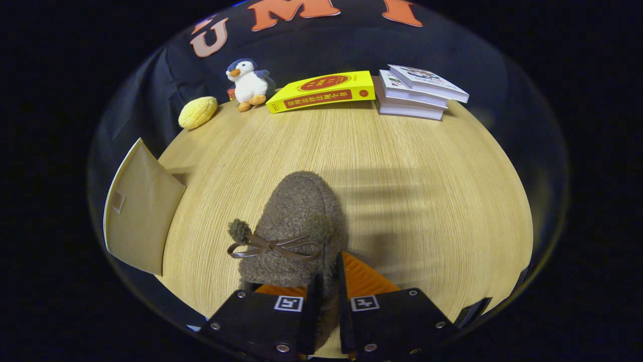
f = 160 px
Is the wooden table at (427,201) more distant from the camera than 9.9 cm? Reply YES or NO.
YES
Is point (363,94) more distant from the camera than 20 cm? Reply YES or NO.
YES
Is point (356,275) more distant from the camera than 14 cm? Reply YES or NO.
NO
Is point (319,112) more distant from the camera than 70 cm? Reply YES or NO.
NO
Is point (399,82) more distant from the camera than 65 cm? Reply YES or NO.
NO
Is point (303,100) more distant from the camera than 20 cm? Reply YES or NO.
YES
